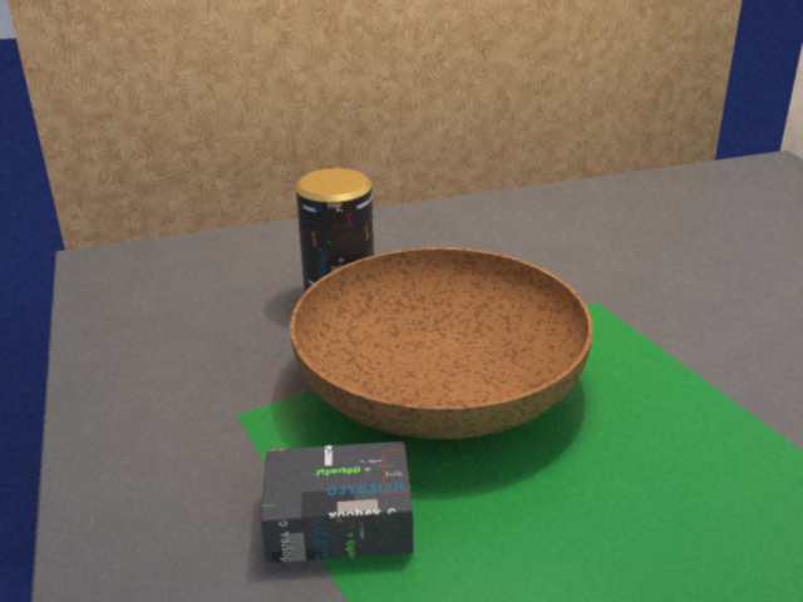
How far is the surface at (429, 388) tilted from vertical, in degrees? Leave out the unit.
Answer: 90
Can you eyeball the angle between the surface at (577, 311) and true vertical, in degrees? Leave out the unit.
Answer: 8
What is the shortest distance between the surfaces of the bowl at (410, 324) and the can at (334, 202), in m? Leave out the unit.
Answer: 0.007
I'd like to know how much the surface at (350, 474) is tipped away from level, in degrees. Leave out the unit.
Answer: 0
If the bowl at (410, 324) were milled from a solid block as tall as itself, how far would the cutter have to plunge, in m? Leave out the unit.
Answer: 0.057
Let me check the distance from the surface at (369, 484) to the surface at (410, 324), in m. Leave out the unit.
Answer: 0.237
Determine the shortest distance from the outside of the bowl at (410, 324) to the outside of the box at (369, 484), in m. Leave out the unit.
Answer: 0.010
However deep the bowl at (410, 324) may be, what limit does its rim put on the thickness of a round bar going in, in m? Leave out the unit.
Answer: 0.226
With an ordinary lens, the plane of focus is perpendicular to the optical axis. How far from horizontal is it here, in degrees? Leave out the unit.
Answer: 59
